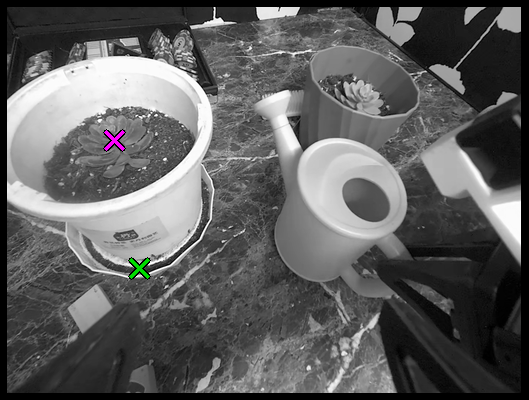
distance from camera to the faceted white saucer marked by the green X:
273 millimeters
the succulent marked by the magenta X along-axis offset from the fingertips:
153 millimeters
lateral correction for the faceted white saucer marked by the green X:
129 millimeters to the left
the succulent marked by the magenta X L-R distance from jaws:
131 millimeters to the left
